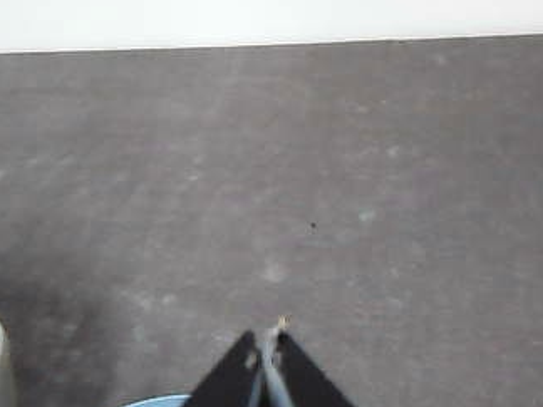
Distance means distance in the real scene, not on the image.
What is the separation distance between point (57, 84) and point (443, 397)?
0.531 meters

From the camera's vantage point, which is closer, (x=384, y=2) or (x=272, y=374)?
(x=272, y=374)

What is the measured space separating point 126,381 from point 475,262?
0.248 metres

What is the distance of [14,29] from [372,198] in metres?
0.492

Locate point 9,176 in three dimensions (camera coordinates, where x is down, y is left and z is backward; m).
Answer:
(-0.024, 0.233, -0.670)

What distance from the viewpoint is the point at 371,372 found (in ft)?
1.521

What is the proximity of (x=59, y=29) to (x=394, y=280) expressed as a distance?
517 mm

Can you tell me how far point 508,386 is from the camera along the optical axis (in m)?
0.444

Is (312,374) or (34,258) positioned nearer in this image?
(312,374)

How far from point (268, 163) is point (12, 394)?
29.5 cm

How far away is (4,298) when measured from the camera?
0.552 metres

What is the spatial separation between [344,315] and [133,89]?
0.377 metres

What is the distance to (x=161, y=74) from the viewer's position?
785mm

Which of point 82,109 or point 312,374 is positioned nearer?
point 312,374

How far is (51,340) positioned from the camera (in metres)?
0.514

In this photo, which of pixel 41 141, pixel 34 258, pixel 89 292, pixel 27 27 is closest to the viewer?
pixel 89 292

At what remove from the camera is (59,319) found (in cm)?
52.9

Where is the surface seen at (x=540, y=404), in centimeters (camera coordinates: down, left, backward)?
(11.5, -15.3, -43.3)

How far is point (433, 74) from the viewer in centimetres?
72.1

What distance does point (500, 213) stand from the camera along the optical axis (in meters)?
0.559

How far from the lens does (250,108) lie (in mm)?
712

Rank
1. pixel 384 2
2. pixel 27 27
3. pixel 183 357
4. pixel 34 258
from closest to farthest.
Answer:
pixel 183 357 < pixel 34 258 < pixel 384 2 < pixel 27 27

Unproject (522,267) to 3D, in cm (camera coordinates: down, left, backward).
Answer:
(4.3, -17.0, -51.6)
